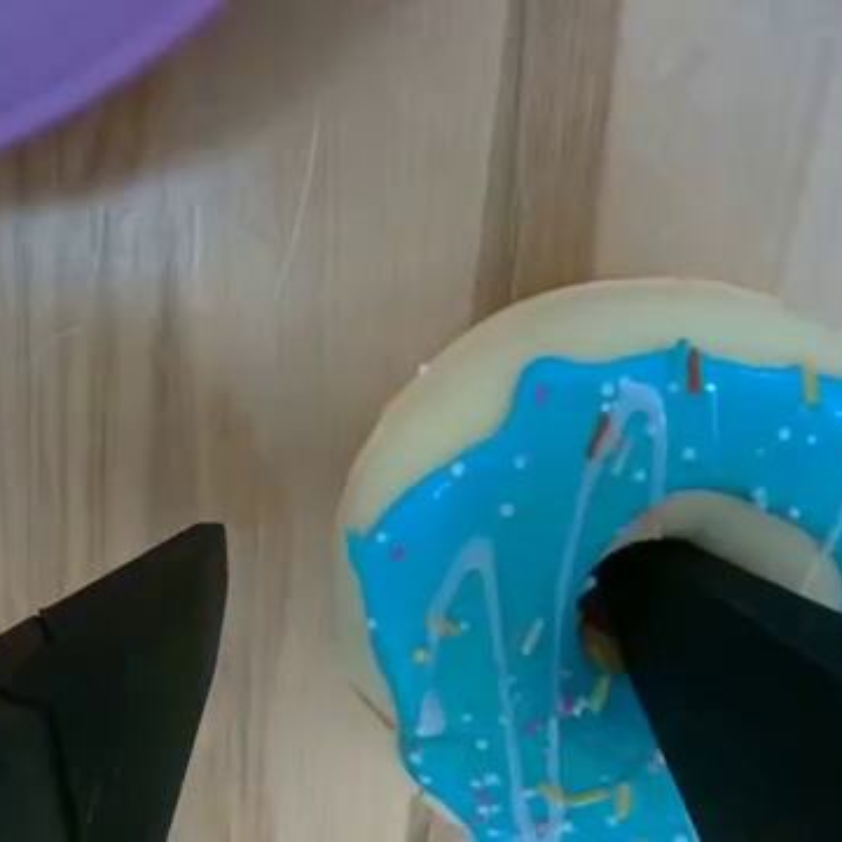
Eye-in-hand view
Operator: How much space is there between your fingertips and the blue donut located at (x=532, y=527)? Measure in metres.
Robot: 0.028 m
